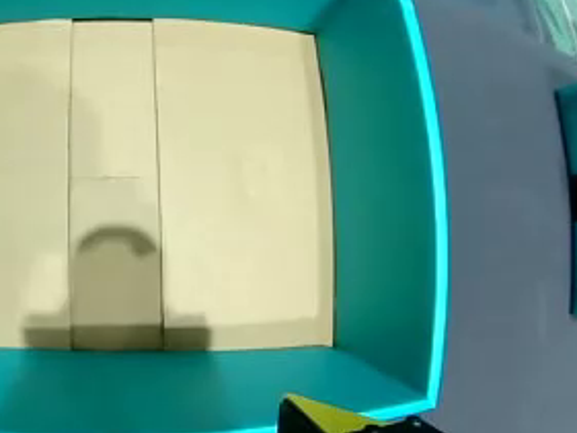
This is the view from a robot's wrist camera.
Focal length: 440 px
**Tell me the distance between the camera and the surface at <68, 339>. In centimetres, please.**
The surface at <68, 339> sits about 28.2 centimetres away.

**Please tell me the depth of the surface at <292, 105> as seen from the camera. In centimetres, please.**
Close to 35.9 centimetres.

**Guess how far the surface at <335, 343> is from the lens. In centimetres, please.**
It's 35.5 centimetres away.

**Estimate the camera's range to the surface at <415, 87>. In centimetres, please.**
Roughly 25.1 centimetres from the viewpoint.

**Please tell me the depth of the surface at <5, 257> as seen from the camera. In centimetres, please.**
Somewhere near 26.8 centimetres.

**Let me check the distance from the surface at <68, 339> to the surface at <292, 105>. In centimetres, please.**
Roughly 25.9 centimetres in a straight line.

